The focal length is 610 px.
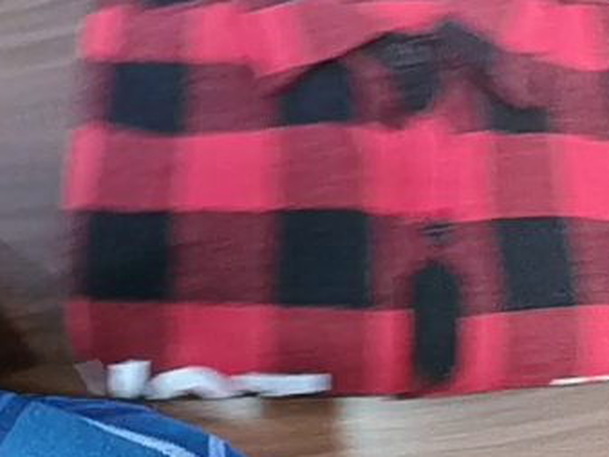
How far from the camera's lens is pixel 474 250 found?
0.755 feet

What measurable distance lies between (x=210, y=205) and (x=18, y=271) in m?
0.106

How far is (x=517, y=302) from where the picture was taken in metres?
0.225

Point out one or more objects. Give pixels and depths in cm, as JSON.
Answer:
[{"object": "red-and-black check shirt", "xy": [378, 188], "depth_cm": 23.6}]

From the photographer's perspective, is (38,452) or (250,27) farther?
(250,27)

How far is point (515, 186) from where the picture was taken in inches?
9.40

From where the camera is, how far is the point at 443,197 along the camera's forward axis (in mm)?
235

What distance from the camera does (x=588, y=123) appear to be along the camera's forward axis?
253 millimetres

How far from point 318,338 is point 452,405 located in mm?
74

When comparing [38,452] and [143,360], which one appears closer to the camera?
[38,452]

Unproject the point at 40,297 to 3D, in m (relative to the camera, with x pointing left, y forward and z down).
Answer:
(0.121, 0.263, 0.033)

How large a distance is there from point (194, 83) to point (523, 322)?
0.169m

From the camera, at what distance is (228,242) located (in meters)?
0.233

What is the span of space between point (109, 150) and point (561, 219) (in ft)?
0.621

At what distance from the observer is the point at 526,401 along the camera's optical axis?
0.822ft

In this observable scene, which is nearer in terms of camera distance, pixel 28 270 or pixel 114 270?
pixel 114 270

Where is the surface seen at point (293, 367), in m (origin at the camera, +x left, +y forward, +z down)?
(0.004, 0.224, 0.051)

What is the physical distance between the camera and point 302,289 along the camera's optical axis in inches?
8.89
